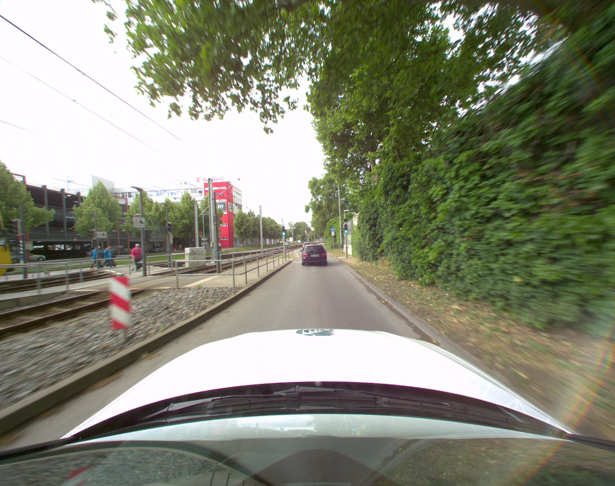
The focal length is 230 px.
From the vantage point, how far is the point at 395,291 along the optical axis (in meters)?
6.47

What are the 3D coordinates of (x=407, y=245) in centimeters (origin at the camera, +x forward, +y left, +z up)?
(673, -282, -10)

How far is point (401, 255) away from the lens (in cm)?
701

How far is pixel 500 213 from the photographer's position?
3.33 metres

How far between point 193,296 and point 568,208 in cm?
732

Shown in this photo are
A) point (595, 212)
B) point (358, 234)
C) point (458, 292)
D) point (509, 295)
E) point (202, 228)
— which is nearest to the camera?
point (595, 212)

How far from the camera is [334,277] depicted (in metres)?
10.6

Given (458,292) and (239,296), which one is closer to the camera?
(458,292)

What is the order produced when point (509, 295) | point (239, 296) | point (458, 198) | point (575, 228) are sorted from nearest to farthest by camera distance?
1. point (575, 228)
2. point (509, 295)
3. point (458, 198)
4. point (239, 296)

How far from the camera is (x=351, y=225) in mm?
23322

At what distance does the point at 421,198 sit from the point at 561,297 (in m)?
2.85

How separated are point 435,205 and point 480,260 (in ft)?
4.52

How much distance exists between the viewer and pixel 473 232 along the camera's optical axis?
12.3 ft

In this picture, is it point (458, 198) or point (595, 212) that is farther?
point (458, 198)

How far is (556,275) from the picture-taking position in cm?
275

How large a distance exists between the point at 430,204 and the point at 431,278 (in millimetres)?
1759

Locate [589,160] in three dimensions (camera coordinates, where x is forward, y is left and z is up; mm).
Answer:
(2357, -2842, 819)

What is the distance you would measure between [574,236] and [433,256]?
2.49 meters

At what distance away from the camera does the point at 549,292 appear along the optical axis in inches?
117

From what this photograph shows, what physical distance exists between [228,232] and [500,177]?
80869mm

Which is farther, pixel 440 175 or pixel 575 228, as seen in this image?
pixel 440 175

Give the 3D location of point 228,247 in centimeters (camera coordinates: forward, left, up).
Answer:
(7793, 2824, -201)

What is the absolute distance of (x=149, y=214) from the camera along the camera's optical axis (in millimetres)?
39014
